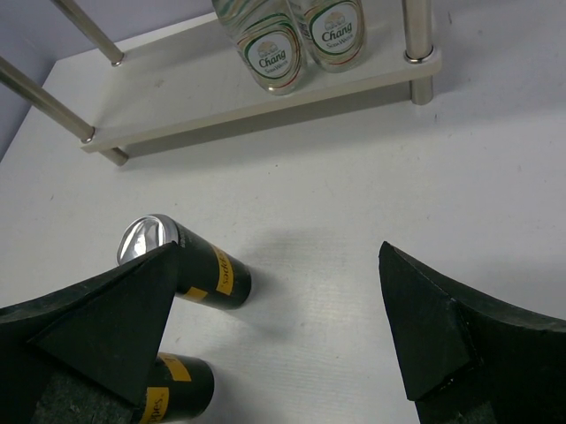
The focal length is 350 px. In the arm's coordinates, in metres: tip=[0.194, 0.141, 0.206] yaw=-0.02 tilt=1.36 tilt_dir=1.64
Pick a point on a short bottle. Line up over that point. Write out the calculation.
Short bottle: pixel (331, 24)
Spot straight below the gripper: (368, 323)
Offset right in the picture ≈ 0.013 m, after correcting for the viewing angle (in raw pixels, the point is left of the landing spot)
Offset up in the picture ≈ 0.250 m
Picture right, in the arm's axes = (cos(yaw), sin(yaw)) = (cos(-0.02), sin(-0.02)) = (1.000, -0.020)
Picture up, in the arm's axes = (-sin(yaw), cos(yaw)) = (0.020, 1.000)
Move = offset right · picture right + offset up · picture up = 0.013 · (1.000, -0.020) + 0.250 · (0.020, 1.000) = (0.018, 0.250) m
Goal = tip + move = (0.194, 0.141) + (0.018, 0.250) = (0.212, 0.391) m
Distance to move = √(0.018² + 0.250²) = 0.251 m
Lined up before moving (within 0.02 m)? 0.251 ≥ 0.02, so no
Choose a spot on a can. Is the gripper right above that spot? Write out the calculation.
Can: pixel (215, 280)
Spot straight below the gripper: (368, 323)
Offset right in the picture ≈ -0.118 m
Offset up in the picture ≈ 0.032 m
Picture right, in the arm's axes = (cos(yaw), sin(yaw)) = (cos(-0.02), sin(-0.02)) = (1.000, -0.020)
Picture up, in the arm's axes = (-sin(yaw), cos(yaw)) = (0.020, 1.000)
Move = offset right · picture right + offset up · picture up = -0.118 · (1.000, -0.020) + 0.032 · (0.020, 1.000) = (-0.117, 0.034) m
Goal = tip + move = (0.194, 0.141) + (-0.117, 0.034) = (0.077, 0.175) m
Distance to move = √((-0.117)² + 0.034²) = 0.122 m
Lined up (within 0.02 m)? 0.122 ≥ 0.02, so no
